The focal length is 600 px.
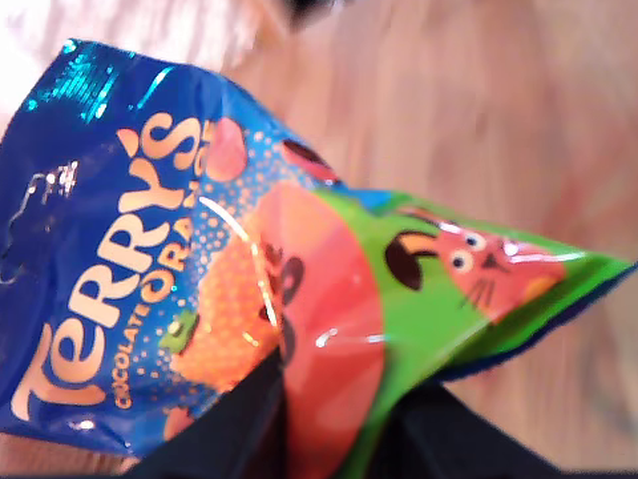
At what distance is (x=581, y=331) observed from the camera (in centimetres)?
30.4

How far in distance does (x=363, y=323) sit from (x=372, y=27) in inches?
20.76

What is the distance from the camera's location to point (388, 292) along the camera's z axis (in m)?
0.096

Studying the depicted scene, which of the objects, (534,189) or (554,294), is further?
(534,189)

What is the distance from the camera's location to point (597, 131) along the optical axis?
364 mm

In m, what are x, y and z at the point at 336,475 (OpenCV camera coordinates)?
(0.003, 0.036, 0.093)

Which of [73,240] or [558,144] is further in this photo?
[558,144]

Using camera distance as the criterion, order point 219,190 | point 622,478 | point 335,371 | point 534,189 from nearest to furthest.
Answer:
point 622,478
point 335,371
point 219,190
point 534,189

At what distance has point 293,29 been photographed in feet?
2.200

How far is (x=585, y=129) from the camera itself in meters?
0.370

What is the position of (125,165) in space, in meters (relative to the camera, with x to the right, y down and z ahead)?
(-0.047, -0.018, 0.145)

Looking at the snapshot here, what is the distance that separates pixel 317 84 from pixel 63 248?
18.12 inches

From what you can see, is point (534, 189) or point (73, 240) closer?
point (73, 240)

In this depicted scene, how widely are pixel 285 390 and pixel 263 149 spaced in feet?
0.176

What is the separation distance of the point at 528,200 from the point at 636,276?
8.1 centimetres

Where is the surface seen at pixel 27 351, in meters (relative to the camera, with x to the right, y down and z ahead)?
(-0.067, 0.026, 0.139)

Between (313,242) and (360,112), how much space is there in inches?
16.71

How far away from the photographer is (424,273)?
9.7cm

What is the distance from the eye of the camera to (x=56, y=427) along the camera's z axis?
0.136 meters

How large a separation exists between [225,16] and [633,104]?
453 millimetres

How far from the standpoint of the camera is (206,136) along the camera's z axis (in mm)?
138

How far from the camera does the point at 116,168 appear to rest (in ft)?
0.477

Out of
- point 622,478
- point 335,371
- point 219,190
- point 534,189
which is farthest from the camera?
point 534,189
